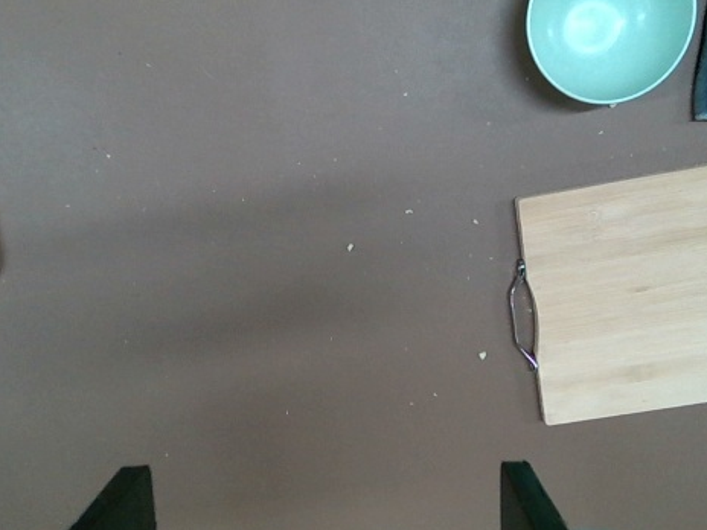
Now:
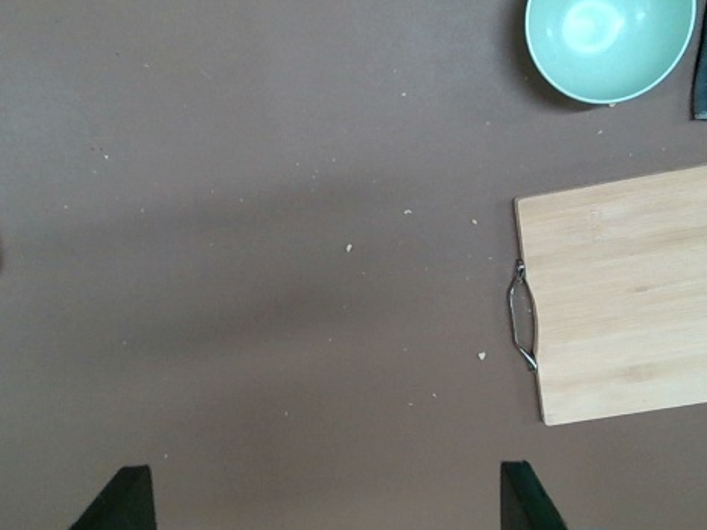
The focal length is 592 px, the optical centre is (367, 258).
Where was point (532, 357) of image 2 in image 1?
[533, 356]
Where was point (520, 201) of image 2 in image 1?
[521, 201]
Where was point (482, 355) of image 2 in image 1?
[483, 355]
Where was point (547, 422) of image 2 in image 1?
[548, 422]
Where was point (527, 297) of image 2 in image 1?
[528, 297]
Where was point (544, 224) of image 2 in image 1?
[545, 224]
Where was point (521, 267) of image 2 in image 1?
[522, 267]
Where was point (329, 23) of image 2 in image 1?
[331, 23]
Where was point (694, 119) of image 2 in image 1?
[694, 120]
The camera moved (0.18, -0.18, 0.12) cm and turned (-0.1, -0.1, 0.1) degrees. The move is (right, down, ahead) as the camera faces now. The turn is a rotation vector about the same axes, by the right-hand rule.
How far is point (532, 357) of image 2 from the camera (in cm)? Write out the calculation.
Match in image 1: (533, 356)
Lens distortion: small
With the camera's turn undone = (533, 356) rotated by (0.1, 0.1, -0.1) degrees = (534, 355)
Shift in x = 534 − 532 = 2 px, too small to triangulate
Depth ≈ 58.9 cm
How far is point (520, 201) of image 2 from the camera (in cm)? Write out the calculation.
Match in image 1: (521, 201)
Lens distortion: small
With the camera's turn undone = (521, 201) rotated by (0.1, 0.1, -0.1) degrees = (522, 200)
Shift in x = 522 − 520 = 2 px, too small to triangulate
Depth ≈ 54.5 cm
